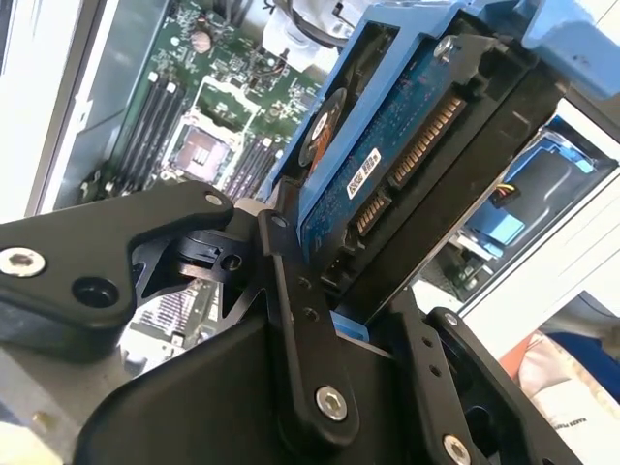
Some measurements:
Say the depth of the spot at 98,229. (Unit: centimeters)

about 7.8 cm

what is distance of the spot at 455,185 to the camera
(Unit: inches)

about 3.6 in

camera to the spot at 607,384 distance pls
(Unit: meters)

about 1.002 m

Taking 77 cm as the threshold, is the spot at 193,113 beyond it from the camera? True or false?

false

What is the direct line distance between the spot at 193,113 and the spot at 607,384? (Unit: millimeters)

about 1209 mm

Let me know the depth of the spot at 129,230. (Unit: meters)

about 0.082 m

